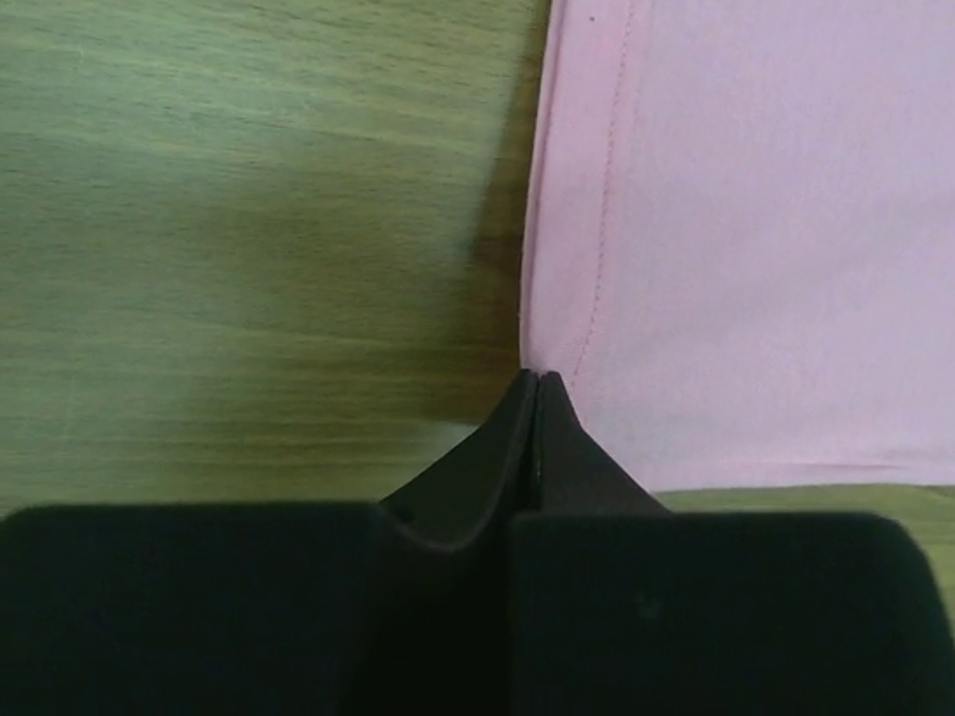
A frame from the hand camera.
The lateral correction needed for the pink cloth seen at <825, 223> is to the right.
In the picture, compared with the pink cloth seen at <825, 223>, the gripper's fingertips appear lower.
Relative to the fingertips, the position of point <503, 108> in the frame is higher.
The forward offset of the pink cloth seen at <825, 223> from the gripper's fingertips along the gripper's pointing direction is 68 mm.
